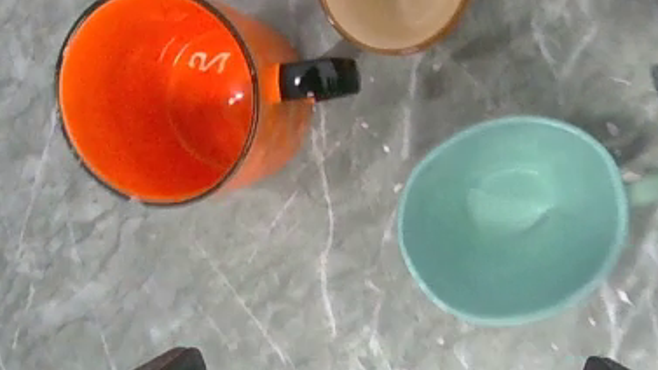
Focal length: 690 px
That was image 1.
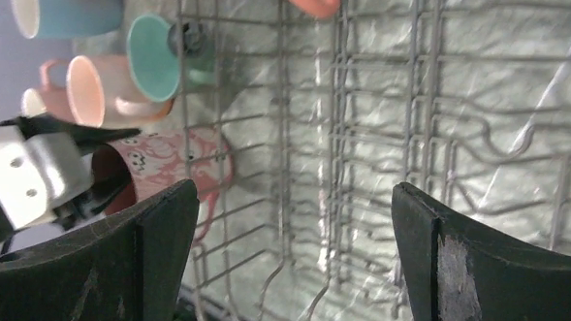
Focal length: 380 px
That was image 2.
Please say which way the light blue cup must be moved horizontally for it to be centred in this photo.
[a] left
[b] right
[b]
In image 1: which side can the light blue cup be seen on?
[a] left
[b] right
[b]
